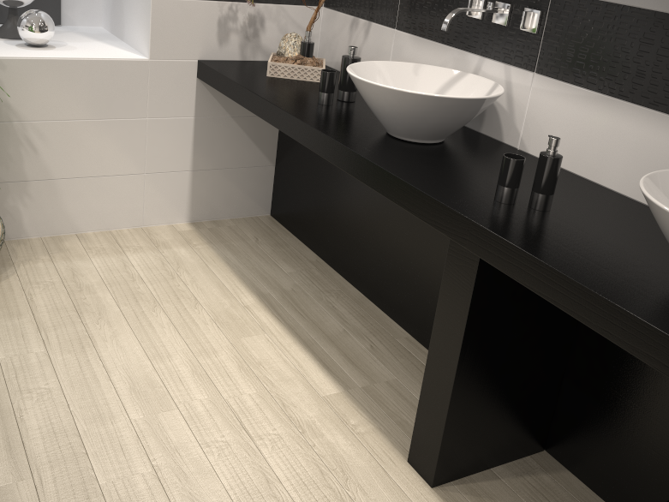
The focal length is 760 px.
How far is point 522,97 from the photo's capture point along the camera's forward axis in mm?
2700

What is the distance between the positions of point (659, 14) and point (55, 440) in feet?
7.17

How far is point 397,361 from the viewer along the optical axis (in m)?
2.95

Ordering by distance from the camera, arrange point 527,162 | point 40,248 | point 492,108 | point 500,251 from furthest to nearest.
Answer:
point 40,248 → point 492,108 → point 527,162 → point 500,251

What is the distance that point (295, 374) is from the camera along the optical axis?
2.77 meters

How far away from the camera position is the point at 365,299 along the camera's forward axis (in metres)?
3.38

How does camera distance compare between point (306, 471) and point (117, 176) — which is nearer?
point (306, 471)

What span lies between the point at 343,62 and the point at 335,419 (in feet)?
4.65

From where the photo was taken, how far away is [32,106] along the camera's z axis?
326cm

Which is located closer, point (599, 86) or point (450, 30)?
point (599, 86)

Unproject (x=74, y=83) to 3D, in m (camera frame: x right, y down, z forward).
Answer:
(-1.16, -0.74, 3.31)

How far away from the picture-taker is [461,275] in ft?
6.86

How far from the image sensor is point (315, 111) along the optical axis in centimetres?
290

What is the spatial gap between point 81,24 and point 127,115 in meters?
0.89

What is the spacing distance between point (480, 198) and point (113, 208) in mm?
2093

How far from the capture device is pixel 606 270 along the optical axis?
1.82 meters

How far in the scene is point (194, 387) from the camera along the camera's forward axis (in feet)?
8.62

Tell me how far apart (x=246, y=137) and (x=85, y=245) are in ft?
3.17

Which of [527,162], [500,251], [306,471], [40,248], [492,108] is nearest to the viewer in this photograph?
[500,251]

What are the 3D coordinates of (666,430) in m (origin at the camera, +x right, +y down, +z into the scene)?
(0.91, 0.49, 2.15)

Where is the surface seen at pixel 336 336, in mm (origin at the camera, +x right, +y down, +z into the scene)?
(6, 338, 3057)

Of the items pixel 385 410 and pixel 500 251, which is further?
pixel 385 410

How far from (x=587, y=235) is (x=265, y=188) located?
2.30 meters
